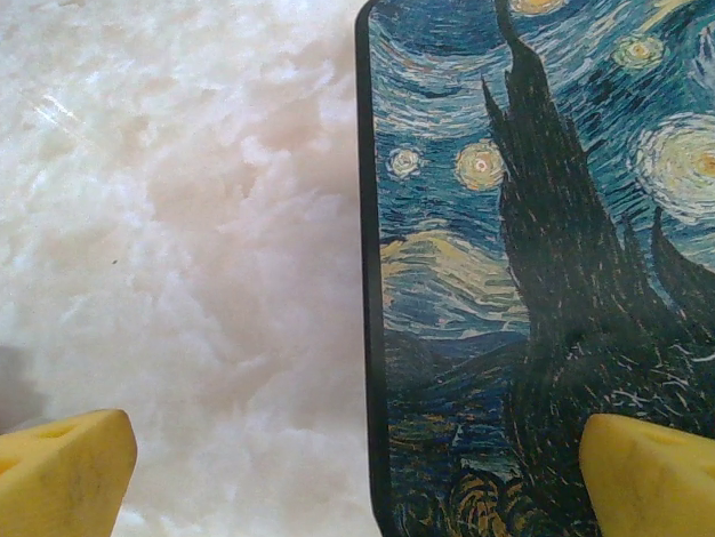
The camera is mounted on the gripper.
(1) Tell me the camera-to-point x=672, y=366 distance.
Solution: 96 mm
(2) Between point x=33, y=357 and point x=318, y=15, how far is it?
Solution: 266 mm
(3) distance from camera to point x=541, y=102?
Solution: 128 mm
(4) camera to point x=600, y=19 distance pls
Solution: 132 mm
